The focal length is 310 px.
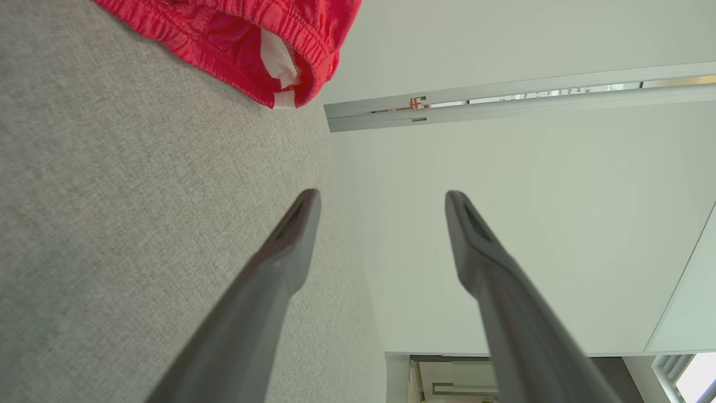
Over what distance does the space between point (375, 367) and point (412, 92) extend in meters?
0.58

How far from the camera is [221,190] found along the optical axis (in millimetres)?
202

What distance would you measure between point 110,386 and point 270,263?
0.13 meters

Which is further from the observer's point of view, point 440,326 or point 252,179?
point 440,326

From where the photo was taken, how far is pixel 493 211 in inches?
31.97

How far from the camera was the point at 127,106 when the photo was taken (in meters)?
0.14

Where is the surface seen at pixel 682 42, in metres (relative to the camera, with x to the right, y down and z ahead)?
(0.629, -0.307, 0.525)

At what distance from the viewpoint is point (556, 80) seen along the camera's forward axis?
2.015 feet

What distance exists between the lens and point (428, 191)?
0.81m

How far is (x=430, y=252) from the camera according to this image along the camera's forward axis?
0.93 meters

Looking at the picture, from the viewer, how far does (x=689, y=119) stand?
0.60 m

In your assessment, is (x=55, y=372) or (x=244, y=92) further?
(x=244, y=92)

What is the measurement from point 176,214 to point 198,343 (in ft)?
0.43

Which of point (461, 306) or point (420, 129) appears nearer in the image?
point (420, 129)

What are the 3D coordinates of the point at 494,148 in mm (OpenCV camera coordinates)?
(328, -128, 720)

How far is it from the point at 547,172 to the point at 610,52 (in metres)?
0.28

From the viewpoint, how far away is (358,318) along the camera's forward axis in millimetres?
495

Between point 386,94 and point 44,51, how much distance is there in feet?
2.10

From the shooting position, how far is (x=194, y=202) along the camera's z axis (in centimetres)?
18.1

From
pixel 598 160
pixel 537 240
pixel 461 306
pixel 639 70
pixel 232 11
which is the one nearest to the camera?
pixel 232 11

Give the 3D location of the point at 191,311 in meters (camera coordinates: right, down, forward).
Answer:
(-0.093, 0.061, 0.179)

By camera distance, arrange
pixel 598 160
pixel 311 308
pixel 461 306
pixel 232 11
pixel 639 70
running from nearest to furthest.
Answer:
pixel 232 11 → pixel 311 308 → pixel 639 70 → pixel 598 160 → pixel 461 306

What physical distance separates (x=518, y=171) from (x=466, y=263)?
75.8 cm
